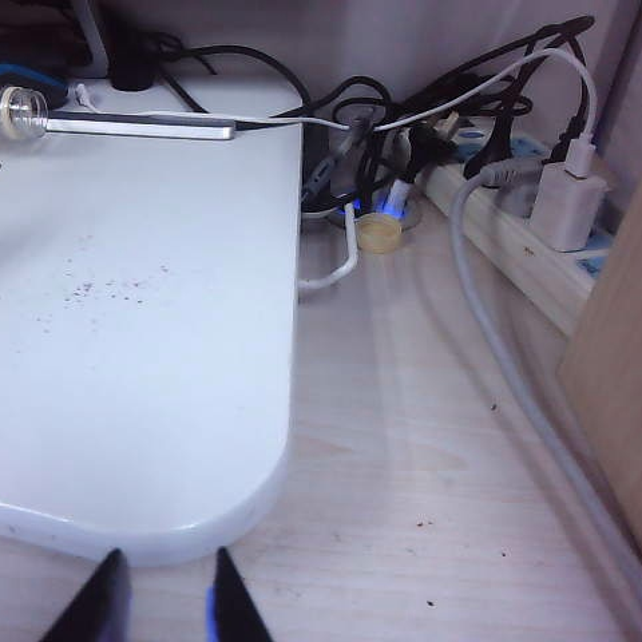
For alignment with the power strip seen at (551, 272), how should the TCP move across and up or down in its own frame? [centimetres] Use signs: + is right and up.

[18.6, -7.7]

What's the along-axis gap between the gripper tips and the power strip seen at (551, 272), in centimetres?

25.2

